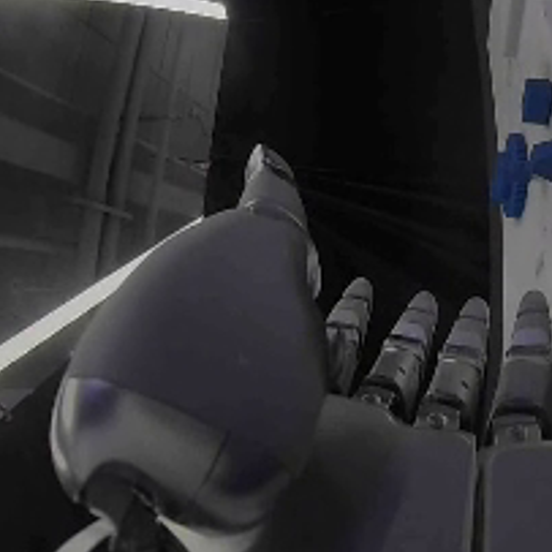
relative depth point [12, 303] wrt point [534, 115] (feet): 6.2
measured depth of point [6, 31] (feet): 5.2
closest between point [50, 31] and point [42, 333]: point [42, 333]
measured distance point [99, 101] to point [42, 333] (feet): 5.0
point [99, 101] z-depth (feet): 7.6
